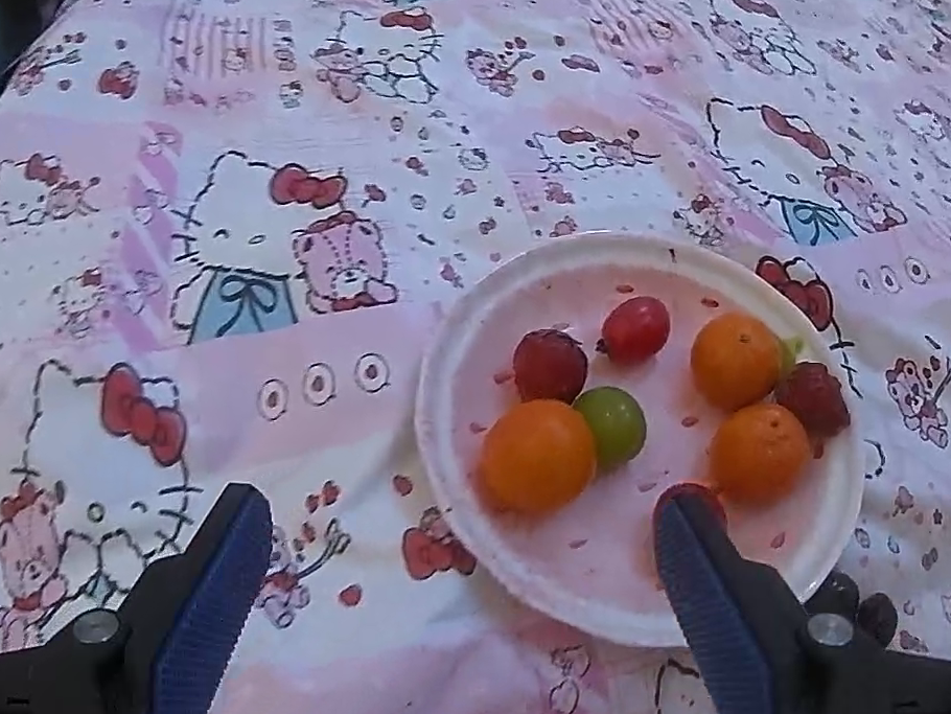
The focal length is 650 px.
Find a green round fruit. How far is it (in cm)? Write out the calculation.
Pixel: (610, 412)
Endpoints: (599, 387), (630, 460)
Span in the image = √((630 - 599)² + (460 - 387)²) = 79 px
Physical span ≈ 3.2 cm
Distance from the camera = focal length × physical span / span in the image = 650 × 3.2 / 79 = 26.3 cm
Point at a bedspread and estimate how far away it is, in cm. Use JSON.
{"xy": [186, 267], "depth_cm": 29.9}
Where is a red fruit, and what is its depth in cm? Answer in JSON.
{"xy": [640, 327], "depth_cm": 28.8}
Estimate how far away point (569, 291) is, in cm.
30.9
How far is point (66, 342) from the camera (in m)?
0.252
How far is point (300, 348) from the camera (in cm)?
27.7
